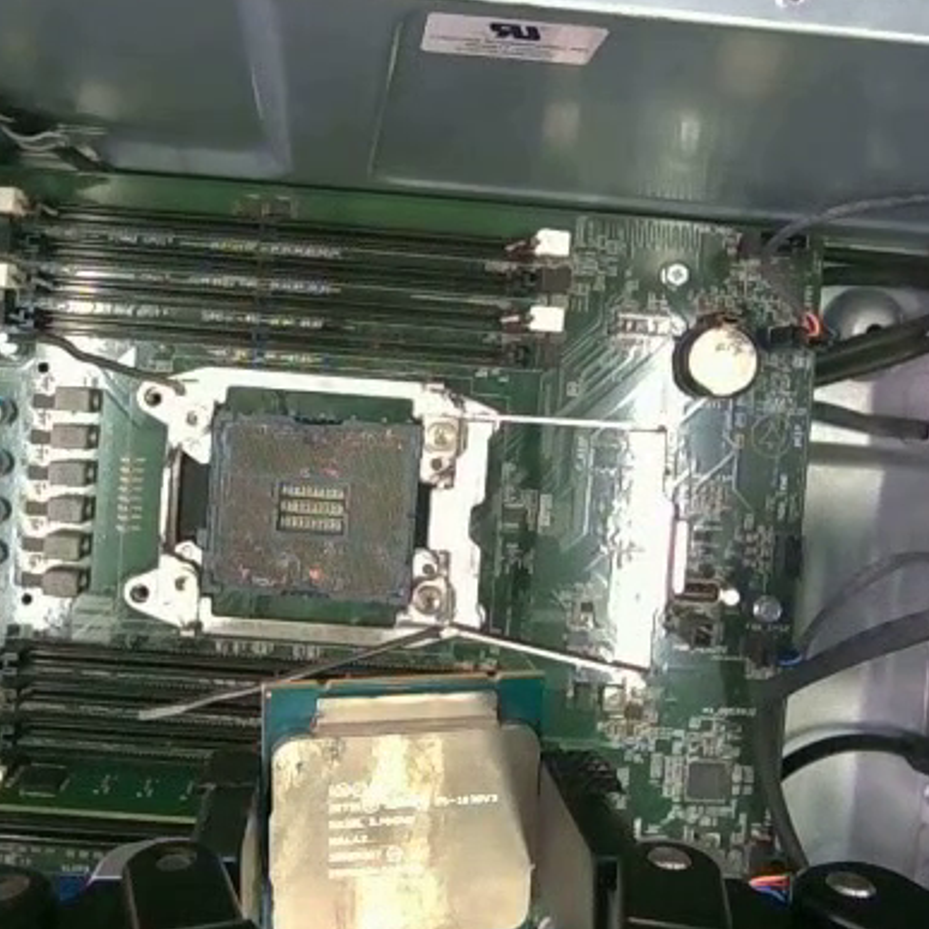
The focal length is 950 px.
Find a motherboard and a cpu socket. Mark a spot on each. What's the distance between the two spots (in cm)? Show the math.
Motherboard: at (152, 445), depth ≈ 27.3 cm
Cpu socket: at (318, 493), depth ≈ 27.1 cm
Difference across the image ≈ 5.0 cm
Depth difference = 27.3 − 27.1 = 0.2 cm
Total distance = √(difference across the image² + depth difference²) = √(5.0² + 0.2²) = 5.0 cm
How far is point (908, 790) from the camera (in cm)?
29.5
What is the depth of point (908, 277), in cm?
29.3
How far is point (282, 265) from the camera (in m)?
0.27
